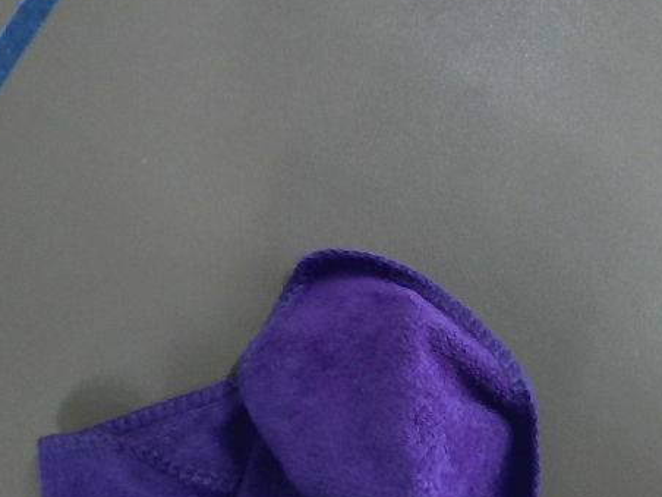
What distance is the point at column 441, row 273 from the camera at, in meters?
Roughly 0.233 m from the viewpoint.
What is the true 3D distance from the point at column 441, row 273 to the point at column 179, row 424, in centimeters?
Approximately 10.0 cm.
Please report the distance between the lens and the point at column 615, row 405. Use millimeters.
The camera is 233 mm from the point at column 615, row 405.
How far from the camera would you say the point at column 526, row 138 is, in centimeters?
The depth is 24.0 cm.
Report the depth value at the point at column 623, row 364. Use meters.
Roughly 0.234 m.
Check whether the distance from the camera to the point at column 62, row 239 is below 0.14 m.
No.
